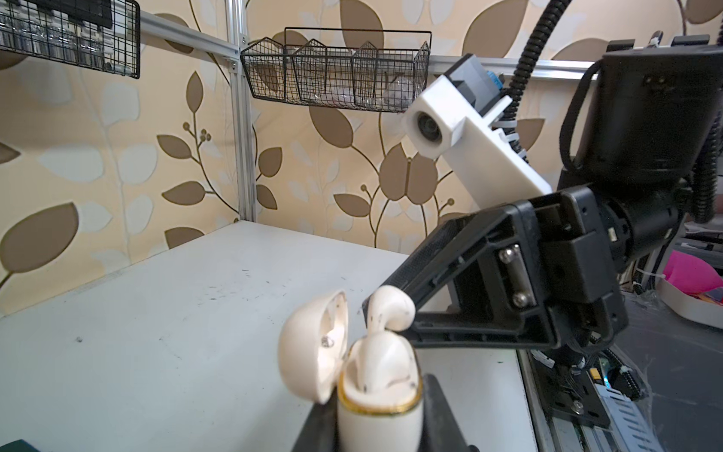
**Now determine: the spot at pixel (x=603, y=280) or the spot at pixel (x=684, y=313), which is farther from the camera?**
spot at pixel (x=684, y=313)

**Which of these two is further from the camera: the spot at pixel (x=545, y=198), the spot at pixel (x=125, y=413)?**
spot at pixel (x=125, y=413)

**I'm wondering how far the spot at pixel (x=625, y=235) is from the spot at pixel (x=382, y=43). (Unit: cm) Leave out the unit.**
62.3

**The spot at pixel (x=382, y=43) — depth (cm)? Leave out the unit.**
64.4

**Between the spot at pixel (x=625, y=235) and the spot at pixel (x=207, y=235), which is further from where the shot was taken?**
spot at pixel (x=207, y=235)

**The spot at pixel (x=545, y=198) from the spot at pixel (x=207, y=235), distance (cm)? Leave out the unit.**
74.7

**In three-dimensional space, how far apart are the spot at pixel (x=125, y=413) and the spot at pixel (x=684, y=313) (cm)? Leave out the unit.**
85.3

